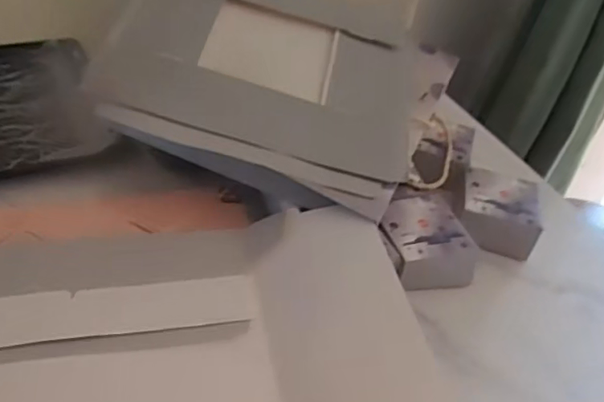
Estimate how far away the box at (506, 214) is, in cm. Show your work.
Edges: (463, 207), (543, 228)
True span: about 9.6 cm
Apparent span = sqrt((543 - 463)^2 + (228 - 207)^2) = 83 px
Focal length: about 570 px
Depth = focal length * true span / apparent span = 570 * 9.6 / 83 = 65.9 cm
